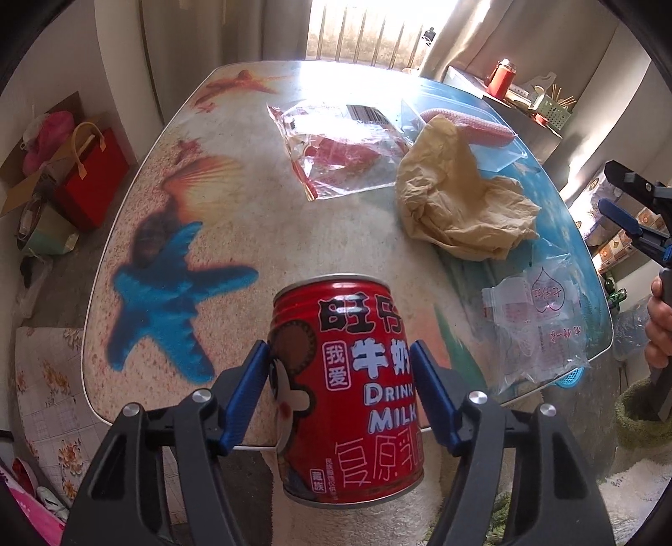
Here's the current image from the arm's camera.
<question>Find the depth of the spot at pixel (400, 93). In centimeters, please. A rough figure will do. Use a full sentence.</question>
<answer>From the lens, the spot at pixel (400, 93) is about 33 cm away.</answer>
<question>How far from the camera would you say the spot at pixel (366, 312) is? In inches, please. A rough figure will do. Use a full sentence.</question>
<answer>The spot at pixel (366, 312) is at a depth of 4 in.</answer>
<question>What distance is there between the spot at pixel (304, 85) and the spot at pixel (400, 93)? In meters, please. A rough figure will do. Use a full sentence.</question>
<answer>The segment joining the spot at pixel (304, 85) and the spot at pixel (400, 93) has a length of 0.16 m.</answer>
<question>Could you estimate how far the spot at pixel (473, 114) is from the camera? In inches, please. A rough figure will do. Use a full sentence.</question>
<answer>Relative to the camera, the spot at pixel (473, 114) sits at a depth of 14 in.</answer>
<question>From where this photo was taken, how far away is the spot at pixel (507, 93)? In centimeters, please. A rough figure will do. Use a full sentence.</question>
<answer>The spot at pixel (507, 93) sits 68 cm from the camera.</answer>
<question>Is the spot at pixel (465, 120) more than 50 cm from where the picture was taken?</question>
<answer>no</answer>
